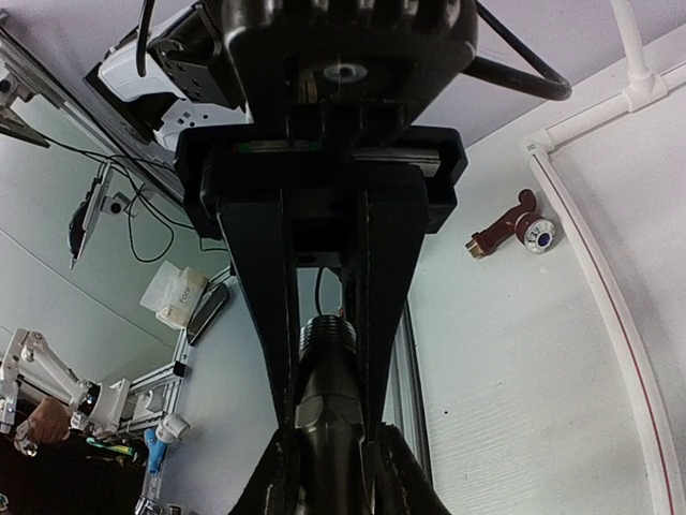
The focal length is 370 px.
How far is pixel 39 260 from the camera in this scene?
1294mm

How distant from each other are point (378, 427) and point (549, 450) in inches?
9.99

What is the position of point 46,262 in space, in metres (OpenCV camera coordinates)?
(-1.295, 0.018, 1.310)

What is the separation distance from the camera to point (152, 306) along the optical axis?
83.6cm

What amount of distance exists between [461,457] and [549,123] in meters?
0.456

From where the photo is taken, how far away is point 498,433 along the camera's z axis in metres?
0.282

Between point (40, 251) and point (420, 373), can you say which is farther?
point (40, 251)

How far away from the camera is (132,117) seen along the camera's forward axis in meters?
0.360

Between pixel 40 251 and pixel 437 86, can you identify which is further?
pixel 40 251

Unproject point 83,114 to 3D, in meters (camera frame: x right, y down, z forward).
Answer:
(-0.438, -0.250, 0.506)

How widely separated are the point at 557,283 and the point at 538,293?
23 millimetres

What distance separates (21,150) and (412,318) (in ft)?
4.843

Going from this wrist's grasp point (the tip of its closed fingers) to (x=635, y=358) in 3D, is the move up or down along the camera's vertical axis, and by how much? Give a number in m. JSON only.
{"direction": "down", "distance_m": 0.027}

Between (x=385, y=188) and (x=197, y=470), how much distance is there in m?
0.592

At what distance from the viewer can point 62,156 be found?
3.422ft

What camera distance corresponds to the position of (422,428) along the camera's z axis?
0.334m

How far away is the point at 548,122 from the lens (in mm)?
456

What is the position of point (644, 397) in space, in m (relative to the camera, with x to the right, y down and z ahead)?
(0.229, 0.103, 0.193)

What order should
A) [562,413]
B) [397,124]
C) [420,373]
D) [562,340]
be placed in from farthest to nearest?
[420,373] > [562,340] > [562,413] > [397,124]

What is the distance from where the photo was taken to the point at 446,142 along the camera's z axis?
123 millimetres

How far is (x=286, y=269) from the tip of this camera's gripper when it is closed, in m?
0.052

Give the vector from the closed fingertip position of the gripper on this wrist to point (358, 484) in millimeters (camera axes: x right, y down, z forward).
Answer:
(3, 2, -18)

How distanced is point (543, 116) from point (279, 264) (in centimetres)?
54.1

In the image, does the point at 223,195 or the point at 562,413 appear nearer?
the point at 223,195

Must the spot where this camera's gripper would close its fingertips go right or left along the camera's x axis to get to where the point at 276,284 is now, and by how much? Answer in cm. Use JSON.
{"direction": "left", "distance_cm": 1.9}

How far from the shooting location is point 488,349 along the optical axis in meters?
0.342

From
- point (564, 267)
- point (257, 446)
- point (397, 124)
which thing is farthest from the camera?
point (257, 446)
